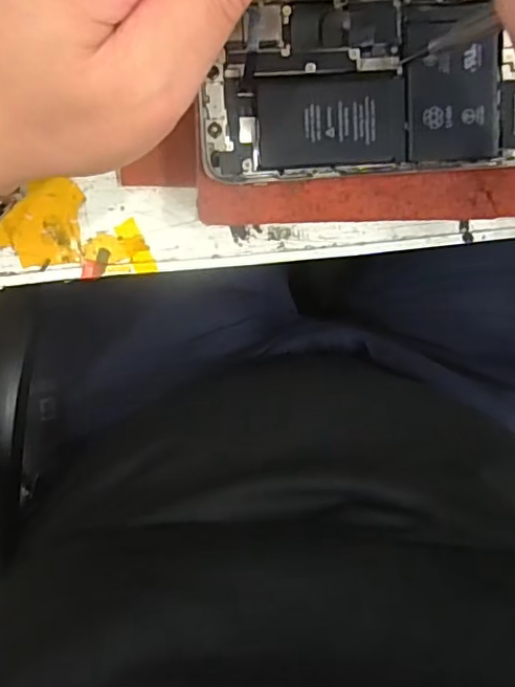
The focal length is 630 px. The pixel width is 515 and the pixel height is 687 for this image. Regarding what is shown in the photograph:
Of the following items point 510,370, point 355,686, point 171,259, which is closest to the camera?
point 355,686

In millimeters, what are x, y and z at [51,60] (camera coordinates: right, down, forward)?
(-50, -69, 141)

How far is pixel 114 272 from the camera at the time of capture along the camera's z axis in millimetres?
269

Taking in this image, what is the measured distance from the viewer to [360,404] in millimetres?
381

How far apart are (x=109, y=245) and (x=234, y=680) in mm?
168

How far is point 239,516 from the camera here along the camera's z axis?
11.37 inches

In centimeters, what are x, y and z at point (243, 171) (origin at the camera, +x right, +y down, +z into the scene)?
(-0.6, -6.7, 23.6)

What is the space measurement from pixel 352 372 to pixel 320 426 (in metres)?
0.075

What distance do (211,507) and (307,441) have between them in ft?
0.244

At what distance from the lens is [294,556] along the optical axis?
268mm

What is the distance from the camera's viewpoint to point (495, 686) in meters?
0.226

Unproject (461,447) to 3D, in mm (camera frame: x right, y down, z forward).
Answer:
(103, 51, 338)

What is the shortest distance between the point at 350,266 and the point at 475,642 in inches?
15.82

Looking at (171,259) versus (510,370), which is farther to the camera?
(510,370)

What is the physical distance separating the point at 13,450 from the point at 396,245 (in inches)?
10.32

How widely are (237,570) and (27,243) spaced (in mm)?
159

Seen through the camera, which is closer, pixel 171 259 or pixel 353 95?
pixel 353 95

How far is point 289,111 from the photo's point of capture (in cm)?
23.1

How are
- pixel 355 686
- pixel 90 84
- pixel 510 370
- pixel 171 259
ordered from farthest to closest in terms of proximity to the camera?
pixel 510 370, pixel 171 259, pixel 355 686, pixel 90 84

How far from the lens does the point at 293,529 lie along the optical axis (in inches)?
11.12

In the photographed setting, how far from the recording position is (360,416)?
36.7 centimetres

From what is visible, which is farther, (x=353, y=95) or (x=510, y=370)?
(x=510, y=370)

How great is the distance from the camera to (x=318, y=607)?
0.248 metres
